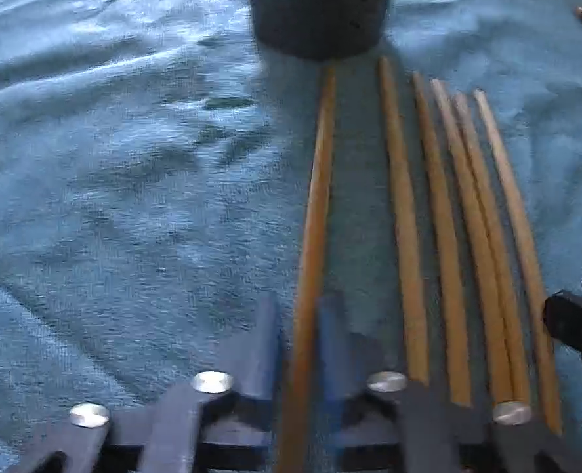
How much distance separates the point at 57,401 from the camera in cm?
11.2

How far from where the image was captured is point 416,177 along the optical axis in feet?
0.519

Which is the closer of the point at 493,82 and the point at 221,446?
the point at 221,446

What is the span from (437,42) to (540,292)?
0.150 meters

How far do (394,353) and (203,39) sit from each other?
0.572 feet

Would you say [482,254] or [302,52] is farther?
[302,52]

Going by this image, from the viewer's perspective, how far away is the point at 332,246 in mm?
144

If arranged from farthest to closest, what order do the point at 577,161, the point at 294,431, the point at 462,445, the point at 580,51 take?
the point at 580,51 → the point at 577,161 → the point at 294,431 → the point at 462,445

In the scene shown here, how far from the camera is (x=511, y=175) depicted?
15.8 centimetres

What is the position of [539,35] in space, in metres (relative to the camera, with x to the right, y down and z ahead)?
(0.176, -0.137, 0.218)

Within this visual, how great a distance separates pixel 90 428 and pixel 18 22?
10.61 inches

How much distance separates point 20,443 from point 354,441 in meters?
0.115

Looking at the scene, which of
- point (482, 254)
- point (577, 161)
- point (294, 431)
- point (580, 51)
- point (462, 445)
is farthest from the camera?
point (580, 51)

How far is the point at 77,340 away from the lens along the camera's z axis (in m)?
0.122

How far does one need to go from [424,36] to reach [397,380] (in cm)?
19.7

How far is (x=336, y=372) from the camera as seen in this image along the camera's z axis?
0.088 metres

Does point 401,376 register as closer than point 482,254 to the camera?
Yes

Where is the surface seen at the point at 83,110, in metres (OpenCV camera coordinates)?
(-0.099, -0.057, 0.166)

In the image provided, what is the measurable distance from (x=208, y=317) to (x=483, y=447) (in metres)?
0.093

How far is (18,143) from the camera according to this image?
156 mm

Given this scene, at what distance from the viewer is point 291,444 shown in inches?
4.44

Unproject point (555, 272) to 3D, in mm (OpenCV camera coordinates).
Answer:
(110, 18, 142)

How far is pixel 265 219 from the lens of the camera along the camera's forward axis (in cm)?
14.7
